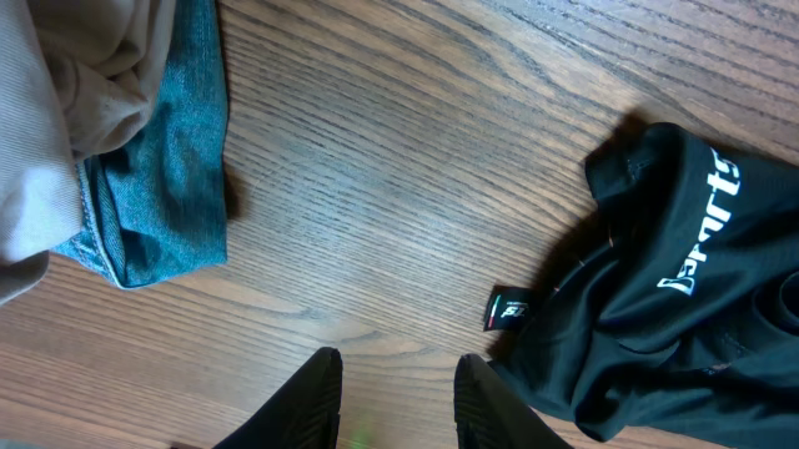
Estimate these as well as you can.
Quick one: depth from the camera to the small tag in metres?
0.204
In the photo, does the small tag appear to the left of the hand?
no
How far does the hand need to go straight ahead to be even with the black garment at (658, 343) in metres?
0.055
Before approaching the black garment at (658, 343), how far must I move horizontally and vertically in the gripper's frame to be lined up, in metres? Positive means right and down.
(0.105, 0.042)
